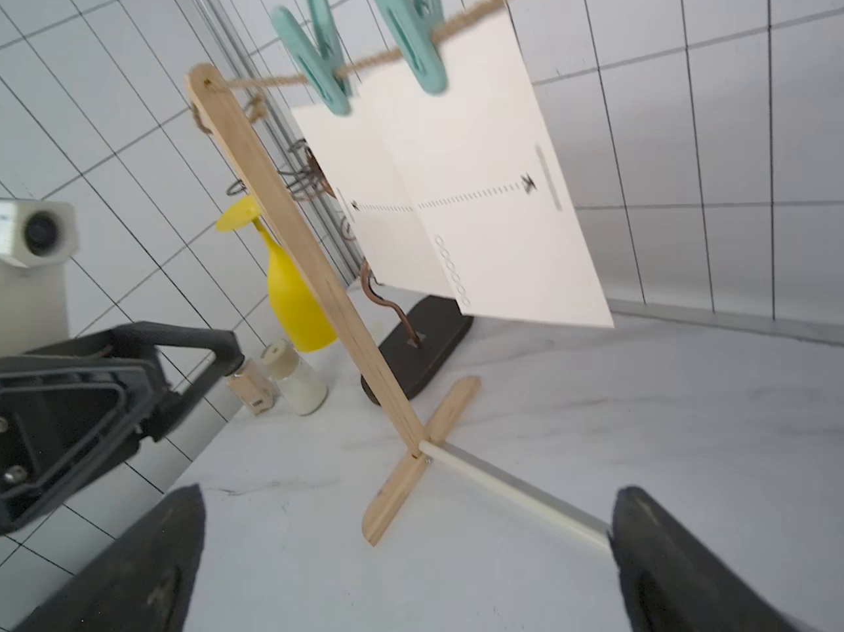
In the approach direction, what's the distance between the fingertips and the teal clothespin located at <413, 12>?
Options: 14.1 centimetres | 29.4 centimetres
14.1 centimetres
